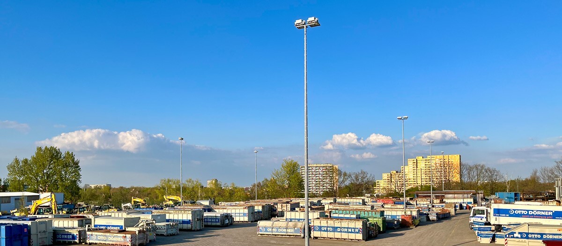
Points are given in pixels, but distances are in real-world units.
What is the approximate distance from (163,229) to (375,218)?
19.5m

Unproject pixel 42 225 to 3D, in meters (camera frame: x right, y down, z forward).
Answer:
(-18.41, 7.92, 33.09)

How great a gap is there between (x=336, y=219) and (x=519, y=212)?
1402cm

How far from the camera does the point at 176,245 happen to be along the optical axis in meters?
32.5

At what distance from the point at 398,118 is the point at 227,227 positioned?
22727 mm

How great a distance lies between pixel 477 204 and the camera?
7712 cm

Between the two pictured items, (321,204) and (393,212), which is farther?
(321,204)

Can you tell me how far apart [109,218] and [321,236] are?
18.3m

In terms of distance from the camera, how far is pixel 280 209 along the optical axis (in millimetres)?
60781

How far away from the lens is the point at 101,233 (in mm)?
33625

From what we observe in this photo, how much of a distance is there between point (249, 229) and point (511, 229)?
24612 mm

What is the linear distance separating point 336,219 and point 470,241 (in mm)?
10326

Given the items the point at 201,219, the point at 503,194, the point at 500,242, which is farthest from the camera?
the point at 503,194

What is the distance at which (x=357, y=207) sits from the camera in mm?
53469

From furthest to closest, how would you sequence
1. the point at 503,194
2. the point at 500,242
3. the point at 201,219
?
the point at 503,194
the point at 201,219
the point at 500,242

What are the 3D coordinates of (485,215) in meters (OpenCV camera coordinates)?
(18.95, 8.53, 39.66)

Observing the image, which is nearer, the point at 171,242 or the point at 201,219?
the point at 171,242

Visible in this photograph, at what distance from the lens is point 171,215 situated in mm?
44094

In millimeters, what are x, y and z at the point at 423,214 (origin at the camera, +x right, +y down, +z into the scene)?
(17719, 11405, 53281)

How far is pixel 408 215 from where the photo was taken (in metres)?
46.3

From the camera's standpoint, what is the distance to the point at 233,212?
177 feet

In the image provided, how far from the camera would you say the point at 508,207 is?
33.3m

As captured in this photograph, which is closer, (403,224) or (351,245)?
(351,245)
